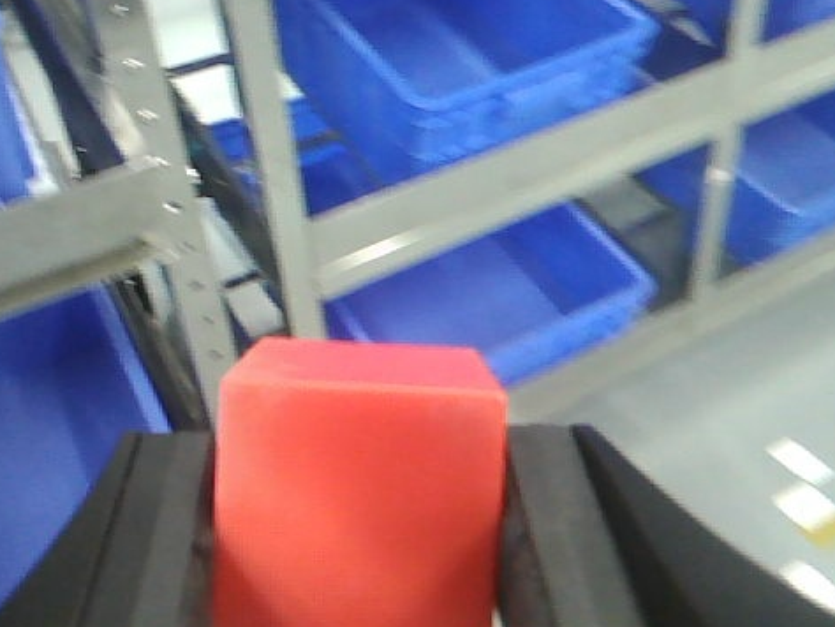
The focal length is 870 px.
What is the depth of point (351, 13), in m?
1.235
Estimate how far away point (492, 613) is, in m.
0.111
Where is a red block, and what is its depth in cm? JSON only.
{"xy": [363, 449], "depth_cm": 10.2}
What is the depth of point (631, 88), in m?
1.087
